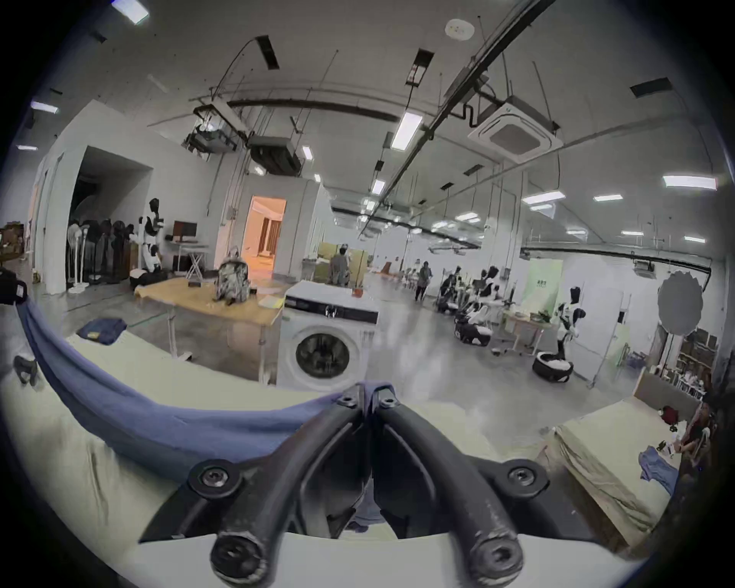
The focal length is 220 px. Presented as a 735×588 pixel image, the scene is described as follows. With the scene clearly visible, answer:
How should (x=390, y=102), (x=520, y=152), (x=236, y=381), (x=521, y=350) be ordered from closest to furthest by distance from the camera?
(x=236, y=381) < (x=520, y=152) < (x=390, y=102) < (x=521, y=350)

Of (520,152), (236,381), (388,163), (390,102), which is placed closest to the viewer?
(236,381)

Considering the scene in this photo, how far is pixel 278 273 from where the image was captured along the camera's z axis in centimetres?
594.1

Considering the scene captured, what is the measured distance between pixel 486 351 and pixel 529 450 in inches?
100.89

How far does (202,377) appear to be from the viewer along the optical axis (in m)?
0.672

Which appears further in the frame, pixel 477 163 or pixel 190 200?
pixel 477 163

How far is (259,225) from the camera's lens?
5.873m

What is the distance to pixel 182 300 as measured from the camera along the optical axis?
37.98 inches

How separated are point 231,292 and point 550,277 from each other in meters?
5.249

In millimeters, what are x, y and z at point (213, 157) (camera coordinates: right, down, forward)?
(-4304, -3821, 4274)

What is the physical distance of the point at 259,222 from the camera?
5.851 meters

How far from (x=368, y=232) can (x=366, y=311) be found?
21.922ft

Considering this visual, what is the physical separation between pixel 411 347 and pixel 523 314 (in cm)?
280.8

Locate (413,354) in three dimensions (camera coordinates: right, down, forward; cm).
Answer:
(67.6, 89.1, 308.1)

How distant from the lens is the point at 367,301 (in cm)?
150.7

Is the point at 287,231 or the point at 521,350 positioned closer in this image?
the point at 521,350

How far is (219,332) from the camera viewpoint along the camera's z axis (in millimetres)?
2313

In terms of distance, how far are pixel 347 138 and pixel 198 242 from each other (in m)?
5.808

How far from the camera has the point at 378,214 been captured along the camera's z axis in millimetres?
7640

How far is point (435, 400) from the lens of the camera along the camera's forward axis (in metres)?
1.982

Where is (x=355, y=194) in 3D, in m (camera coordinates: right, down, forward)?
(-0.441, -3.680, 7.508)

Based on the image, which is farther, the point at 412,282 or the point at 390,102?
the point at 412,282

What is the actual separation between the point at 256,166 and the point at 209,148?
169.0 centimetres
